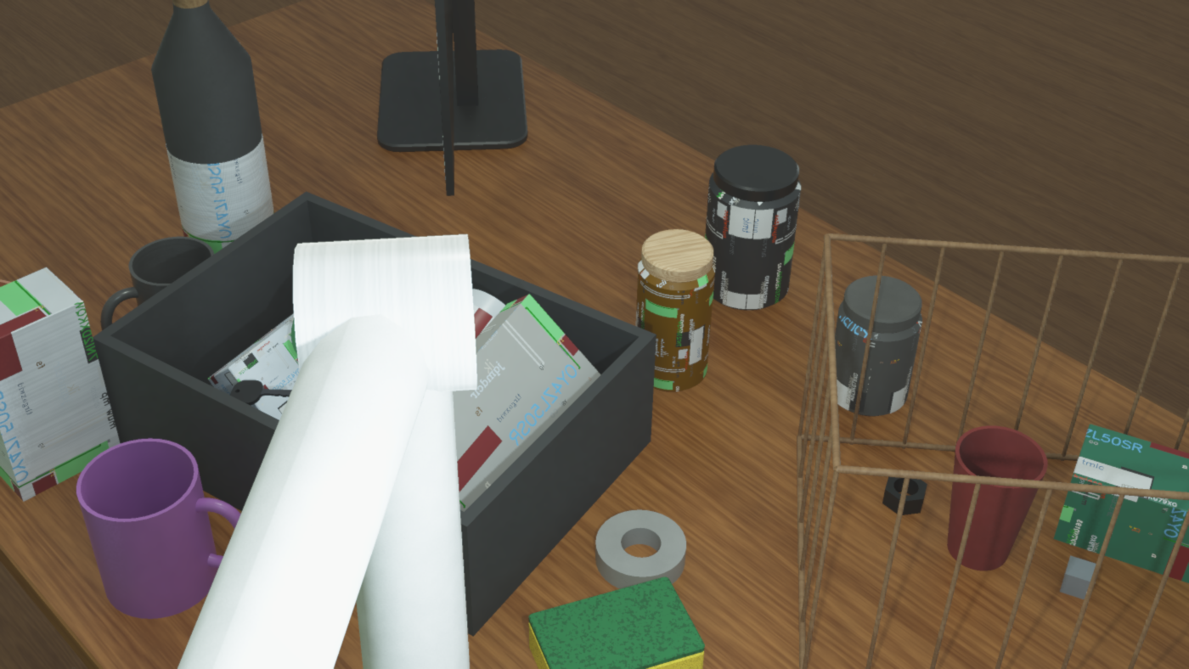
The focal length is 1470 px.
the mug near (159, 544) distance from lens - 108cm
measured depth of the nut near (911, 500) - 121cm
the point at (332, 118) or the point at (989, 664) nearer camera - the point at (989, 664)
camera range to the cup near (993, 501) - 112cm
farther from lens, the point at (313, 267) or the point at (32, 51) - the point at (32, 51)
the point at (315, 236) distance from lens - 138cm
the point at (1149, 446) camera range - 118cm
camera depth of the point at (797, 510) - 122cm
